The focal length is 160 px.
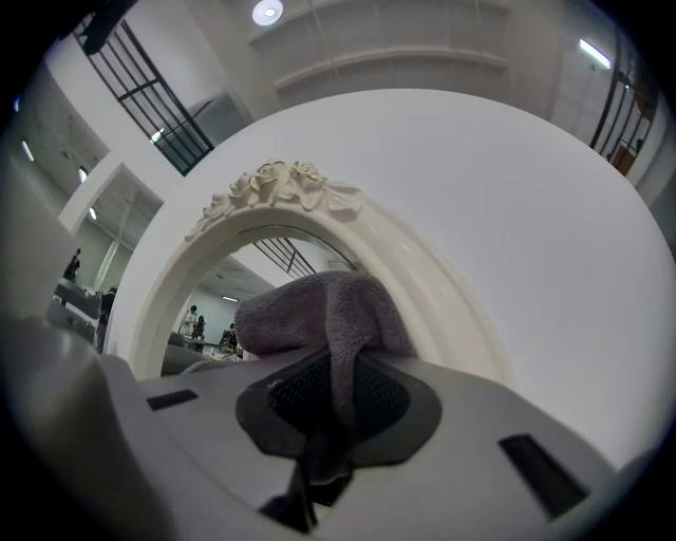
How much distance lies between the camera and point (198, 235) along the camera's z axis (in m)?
0.208

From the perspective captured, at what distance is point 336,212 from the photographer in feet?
0.425

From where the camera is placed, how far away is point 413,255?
9.6 centimetres

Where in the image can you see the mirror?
[227,279]

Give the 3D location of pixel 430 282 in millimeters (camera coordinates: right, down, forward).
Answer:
(51, 8, 85)

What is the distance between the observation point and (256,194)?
0.185 m

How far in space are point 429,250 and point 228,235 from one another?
272mm

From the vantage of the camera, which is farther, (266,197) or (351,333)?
(266,197)

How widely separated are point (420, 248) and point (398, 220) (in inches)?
1.12

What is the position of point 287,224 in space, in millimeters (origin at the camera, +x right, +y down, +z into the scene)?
(-66, -55, 188)

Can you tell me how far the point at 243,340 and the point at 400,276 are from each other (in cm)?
11.6

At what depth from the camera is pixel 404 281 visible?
0.090 meters

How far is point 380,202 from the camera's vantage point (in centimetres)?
12.3

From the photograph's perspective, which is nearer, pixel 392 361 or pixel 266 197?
pixel 392 361

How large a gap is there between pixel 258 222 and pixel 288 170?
81 millimetres

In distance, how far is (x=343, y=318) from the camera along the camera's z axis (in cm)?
9.5

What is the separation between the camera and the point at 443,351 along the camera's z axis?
0.221ft

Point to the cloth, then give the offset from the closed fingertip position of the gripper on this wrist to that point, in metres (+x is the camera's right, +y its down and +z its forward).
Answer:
[329,317], offset (-0.001, -0.023, -0.010)
